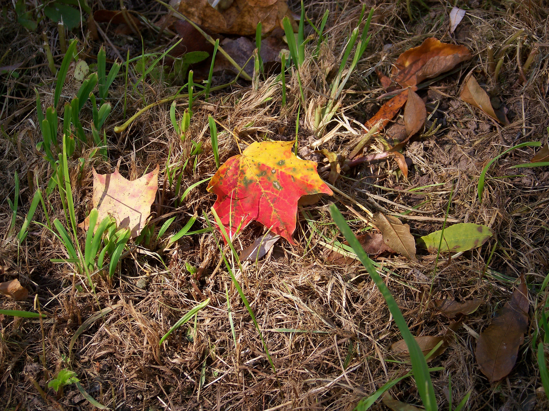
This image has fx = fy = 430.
> Does the fallen leaf near (264, 187) sit beyond the 7.5 in mark from the camera? (Y/N)
Y.
> Depth ordering question: the rotting leaf fragment near (504, 336) in front of the point at (401, 177) relative to the camera? (Y/N)
Y.
> Which is at less depth: the point at (422, 5) or the small green leaf near (456, 238)?
small green leaf near (456, 238)
> From the camera's viewpoint, is the point at (353, 11) closer in than the point at (467, 322)? (Y/N)
N.
> how far away is the green grass blade near (63, 71) from the camera in this shot
Answer in inches. Leave out the unit.
12.3
